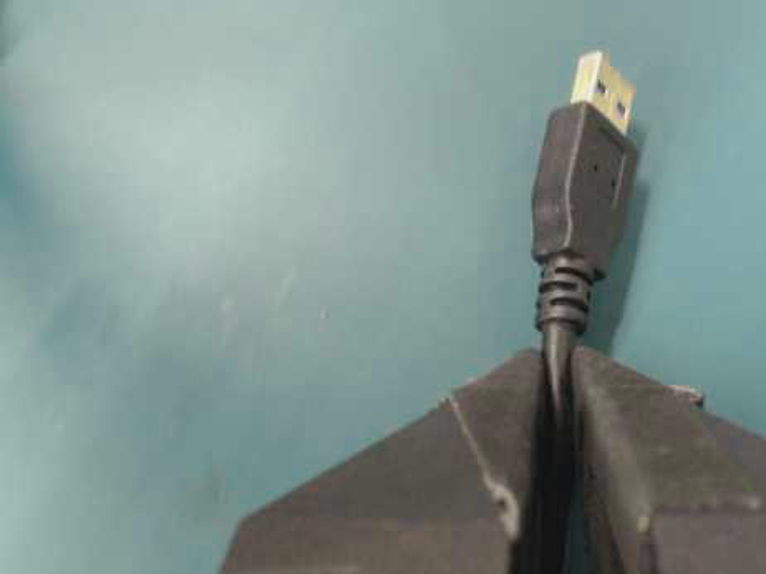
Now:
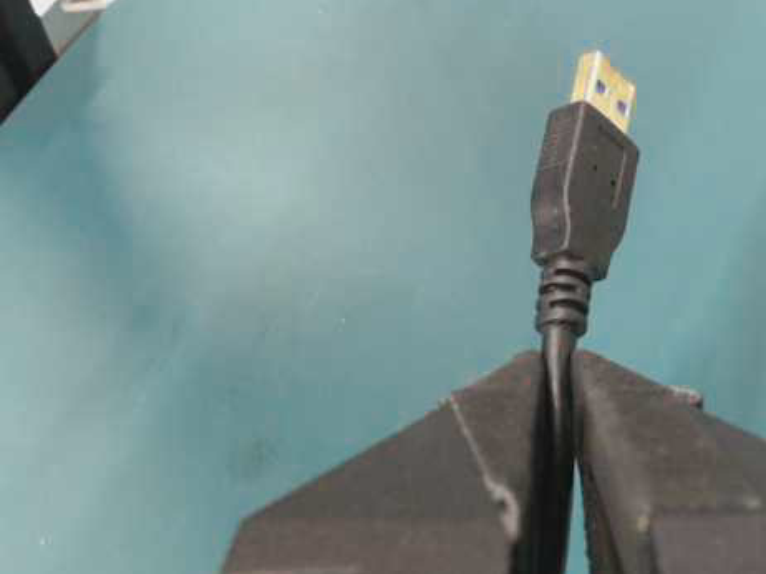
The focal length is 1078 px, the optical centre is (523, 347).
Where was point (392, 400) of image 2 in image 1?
[359, 334]
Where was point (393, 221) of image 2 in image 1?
[352, 102]
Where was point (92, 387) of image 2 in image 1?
out of view
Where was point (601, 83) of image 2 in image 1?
moved
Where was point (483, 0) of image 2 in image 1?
out of view
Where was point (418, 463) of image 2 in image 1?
on the gripper
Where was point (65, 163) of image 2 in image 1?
out of view
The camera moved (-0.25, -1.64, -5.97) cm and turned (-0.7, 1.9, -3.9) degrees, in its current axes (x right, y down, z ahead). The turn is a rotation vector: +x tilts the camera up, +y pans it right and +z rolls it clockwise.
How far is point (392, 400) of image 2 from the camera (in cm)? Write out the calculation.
In image 1: (359, 334)
Lens distortion: small
Without the rotation = (359, 334) rotated by (0.7, -1.9, 3.9) degrees = (324, 308)
Shift in y = 308 - 400 = -92 px
Pixels from centre = 308 - 347 = -39 px
Depth = (focal length · move down - pixels from centre · move ahead) / shift = (1078 · (-1.64) - (-39) · (-5.97)) / (-92) = (-1767.92 - 232.83) / (-92) = -2000.75 / (-92) = 21.7 cm
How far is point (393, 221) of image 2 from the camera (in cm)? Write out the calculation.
In image 1: (352, 102)
Lens distortion: small
Without the rotation = (352, 102) rotated by (0.7, -1.9, 3.9) degrees = (332, 74)
Shift in y = 74 - 221 = -147 px
Pixels from centre = 74 - 347 = -273 px
Depth = (focal length · move down - pixels from centre · move ahead) / shift = (1078 · (-1.64) - (-273) · (-5.97)) / (-147) = (-1767.92 - 1629.81) / (-147) = -3397.73 / (-147) = 23.1 cm
